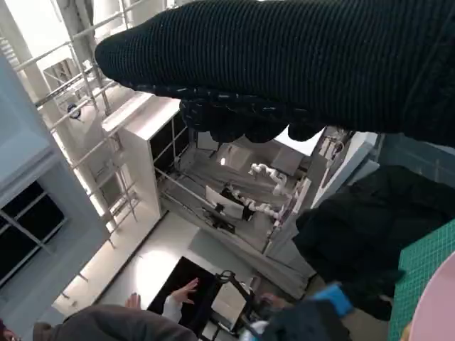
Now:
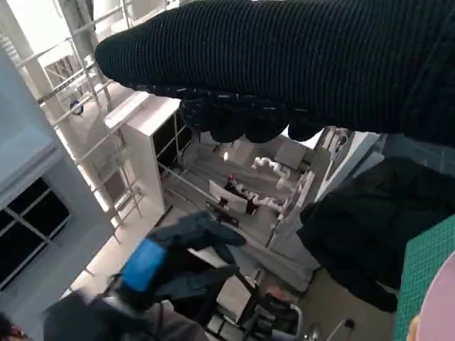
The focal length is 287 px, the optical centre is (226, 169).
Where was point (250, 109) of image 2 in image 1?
on the gripper
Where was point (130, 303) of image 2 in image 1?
moved
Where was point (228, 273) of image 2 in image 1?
[223, 280]
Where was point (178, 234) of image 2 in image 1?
moved
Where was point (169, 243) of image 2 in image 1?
moved
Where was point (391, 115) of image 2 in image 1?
on the gripper
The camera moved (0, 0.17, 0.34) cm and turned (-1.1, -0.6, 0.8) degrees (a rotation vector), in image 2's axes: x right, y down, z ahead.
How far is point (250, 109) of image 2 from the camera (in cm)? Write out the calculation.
In image 1: it moves with the camera, so can't triangulate
Estimated depth ~ 9.2 cm
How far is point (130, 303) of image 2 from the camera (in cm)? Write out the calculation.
In image 1: it moved, so can't triangulate
Estimated depth ~ 28.3 cm
